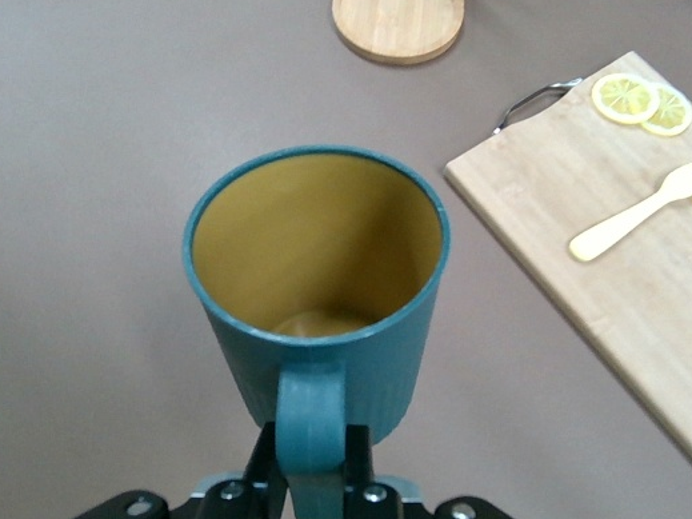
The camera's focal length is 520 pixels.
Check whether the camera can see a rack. no
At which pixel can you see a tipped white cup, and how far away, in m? I can't see the tipped white cup here.
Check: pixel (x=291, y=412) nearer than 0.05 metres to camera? no
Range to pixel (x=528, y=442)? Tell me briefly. From where the picture was taken, pixel (x=528, y=442) is about 0.381 metres away.
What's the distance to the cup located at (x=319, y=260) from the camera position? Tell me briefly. The cup located at (x=319, y=260) sits 0.217 metres from the camera.
